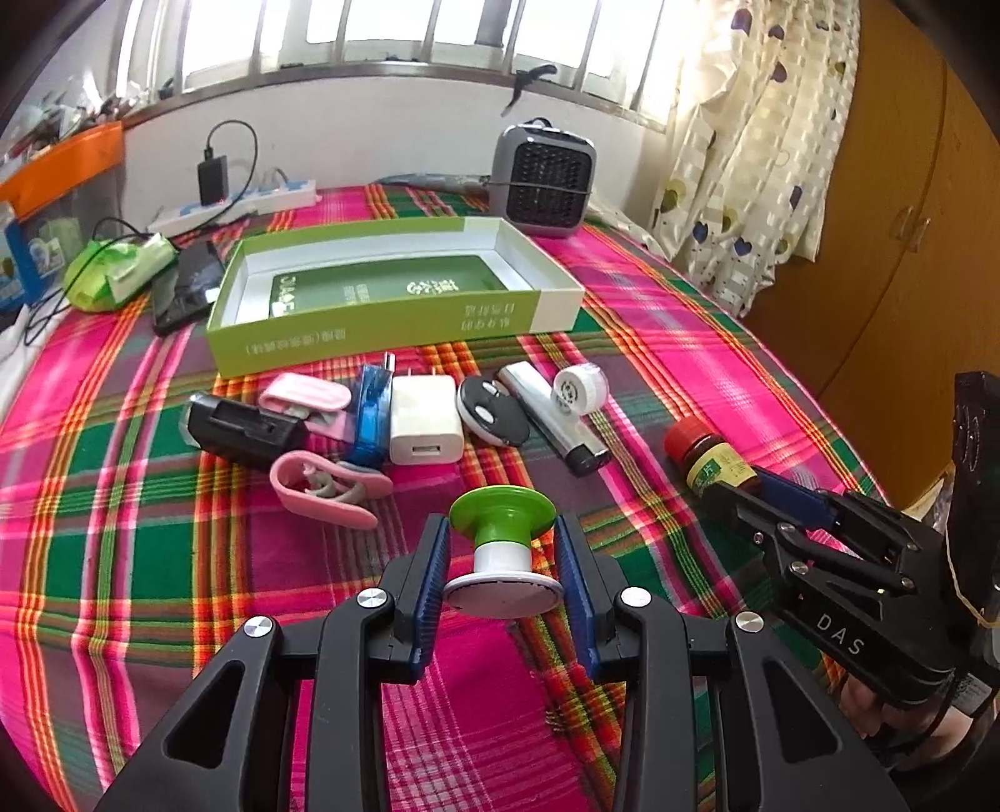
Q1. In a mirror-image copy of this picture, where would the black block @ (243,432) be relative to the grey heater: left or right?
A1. right

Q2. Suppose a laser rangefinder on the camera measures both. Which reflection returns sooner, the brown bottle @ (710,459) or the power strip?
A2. the brown bottle

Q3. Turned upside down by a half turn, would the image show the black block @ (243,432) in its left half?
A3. no

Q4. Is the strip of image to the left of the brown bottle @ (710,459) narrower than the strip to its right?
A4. no

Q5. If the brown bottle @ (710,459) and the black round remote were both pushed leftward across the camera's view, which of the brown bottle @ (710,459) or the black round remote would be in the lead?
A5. the black round remote

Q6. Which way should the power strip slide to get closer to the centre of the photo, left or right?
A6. right

